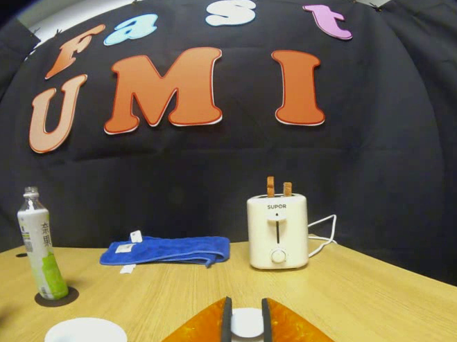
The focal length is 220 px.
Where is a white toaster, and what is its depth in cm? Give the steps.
Pixel: (277, 212)
Edges: (248, 232), (308, 230)
Span in the image = sqrt((308 - 248)^2 + (232 - 230)^2) = 60 px
True span ≈ 12.2 cm
Distance = focal length * true span / span in the image = 220 * 12.2 / 60 = 44.7 cm
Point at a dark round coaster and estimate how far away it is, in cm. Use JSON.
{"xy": [71, 297], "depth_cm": 28.1}
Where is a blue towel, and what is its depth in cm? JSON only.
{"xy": [203, 250], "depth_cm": 54.5}
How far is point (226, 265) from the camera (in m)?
0.504
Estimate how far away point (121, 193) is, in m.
0.623
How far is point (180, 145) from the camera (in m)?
0.622
